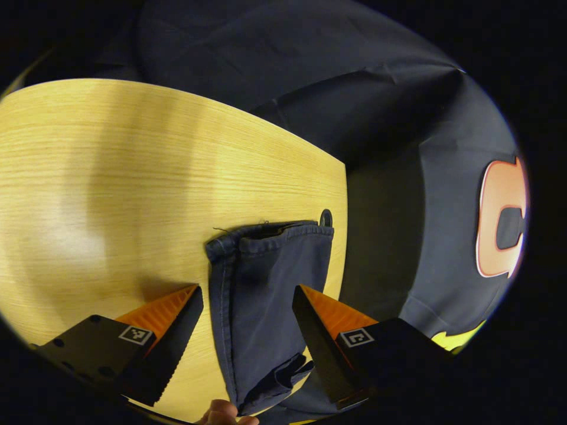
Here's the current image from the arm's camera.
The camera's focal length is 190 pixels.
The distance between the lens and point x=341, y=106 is 0.37 meters.
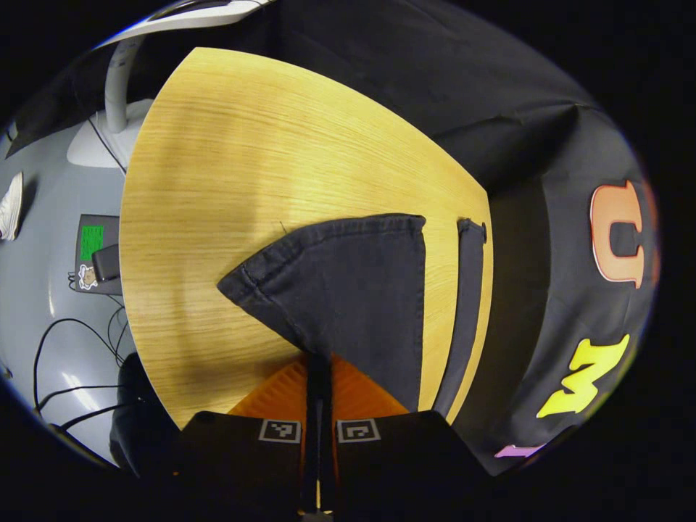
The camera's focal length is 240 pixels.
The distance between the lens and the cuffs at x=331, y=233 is 0.15 meters.
